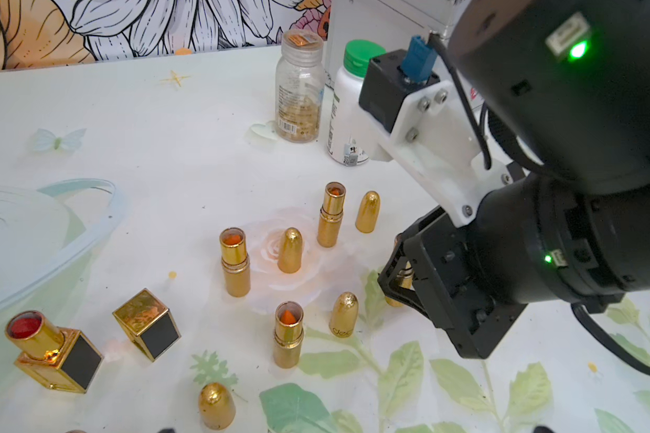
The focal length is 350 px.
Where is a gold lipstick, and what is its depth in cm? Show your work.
Position in the image: (59, 359)
Opposite edges: (4, 331), (94, 374)
Apparent size = sqrt((94 - 4)^2 + (374 - 331)^2) = 100 px
Actual size: about 5.7 cm
Distance from the camera = focal length * actual size / apparent size = 350 * 5.7 / 100 = 19.9 cm
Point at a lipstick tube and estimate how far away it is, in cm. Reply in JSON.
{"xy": [234, 239], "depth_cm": 23.9}
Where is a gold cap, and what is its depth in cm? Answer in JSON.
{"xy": [216, 403], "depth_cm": 19.9}
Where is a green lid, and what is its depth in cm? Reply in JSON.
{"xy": [356, 65], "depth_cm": 31.9}
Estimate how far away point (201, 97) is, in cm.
41.9
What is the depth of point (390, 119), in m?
0.180
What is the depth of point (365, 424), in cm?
24.0
